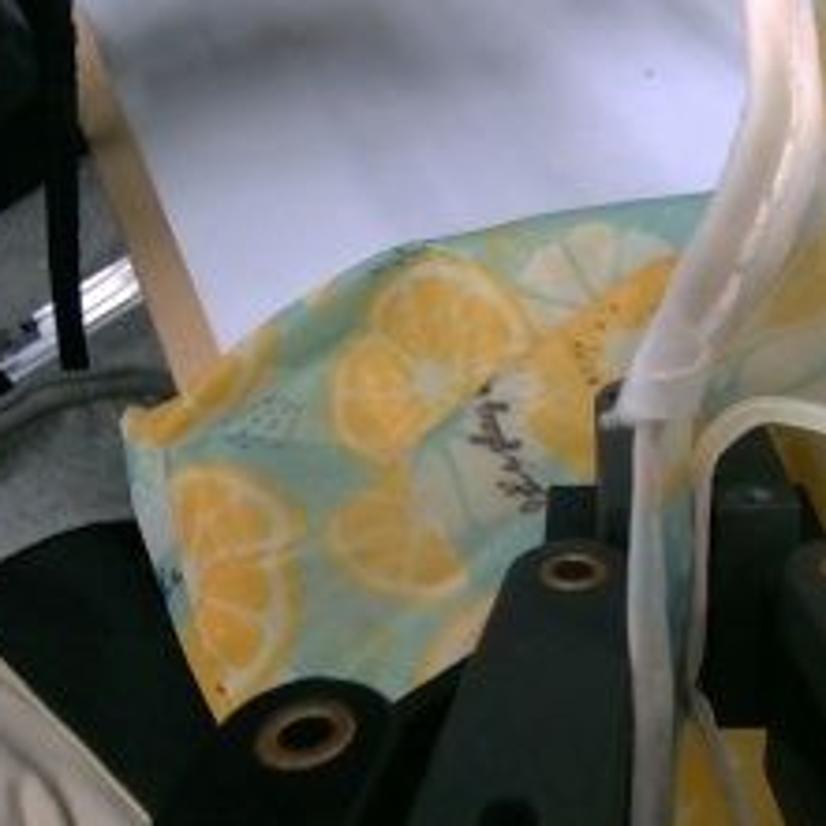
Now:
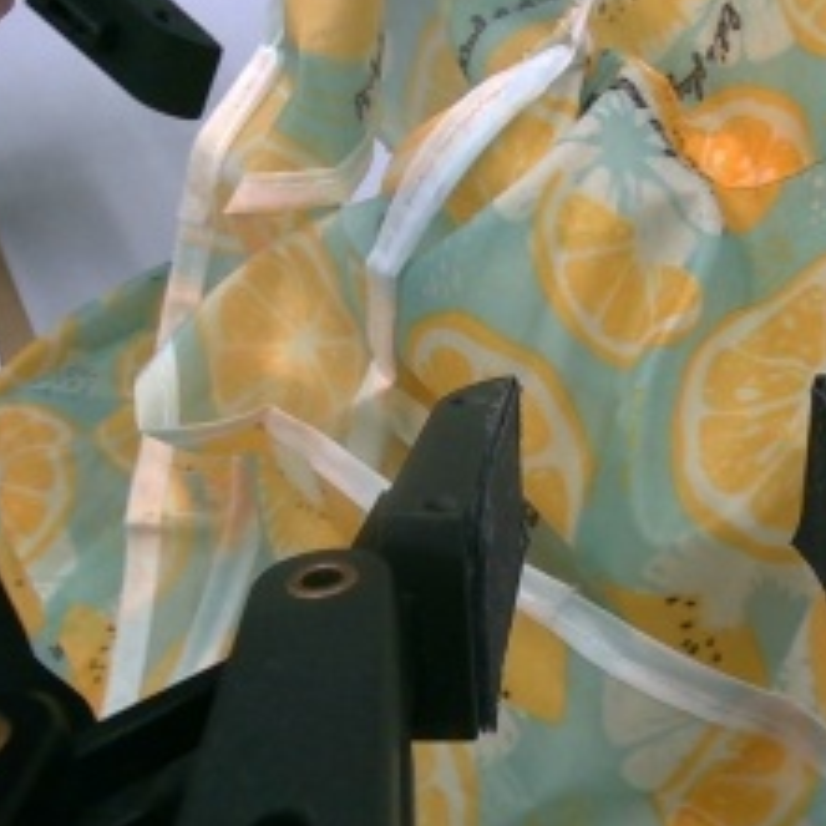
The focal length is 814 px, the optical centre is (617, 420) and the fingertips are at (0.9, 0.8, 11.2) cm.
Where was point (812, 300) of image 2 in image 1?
out of view
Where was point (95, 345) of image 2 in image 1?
[297, 360]
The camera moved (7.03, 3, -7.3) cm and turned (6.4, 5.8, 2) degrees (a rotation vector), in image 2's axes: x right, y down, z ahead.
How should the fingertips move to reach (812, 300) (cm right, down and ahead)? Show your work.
Same point in image 1: out of view, so can't triangulate
Depth by eye ≈ 13.0 cm
Right of the camera = (x - centre x) · depth / focal length = (812 - 617) · 13.0 / 814 = 3.1 cm
Down from the camera = (y - centre y) · depth / focal length = (300 - 420) · 13.0 / 814 = -1.9 cm
From the fingertips = (right, down, depth) - fingertips = (3.1, -1.9, 13.0) - (0.9, 0.8, 11.2) = (2.2, -2.7, 1.8) cm
Between the fingers? no
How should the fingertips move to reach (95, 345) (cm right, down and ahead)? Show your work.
Same point in image 1: (297, 360)
Lens distortion: small
Corrected for the turn = (297, 360) rotated by (-6.4, -5.8, -2) degrees = (198, 464)
Disparity in y = 464 - 345 = 119 px
Pixels from centre = 464 - 420 = 44 px
Depth = (focal length · move down - pixels from centre · move ahead) / disparity = (814 · 3 - 44 · (-7.3)) / 119 = (2442 - (-321.2)) / 119 = 2763.2 / 119 = 23.2 cm
Right of the camera = (x - centre x) · depth / focal length = (95 - 617) · 23.2 / 814 = -14.9 cm
Down from the camera = (y - centre y) · depth / focal length = (345 - 420) · 23.2 / 814 = -2.1 cm
From the fingertips = (right, down, depth) - fingertips = (-14.9, -2.1, 23.2) - (0.9, 0.8, 11.2) = (-15.8, -2.9, 12.0) cm
Between the fingers? no
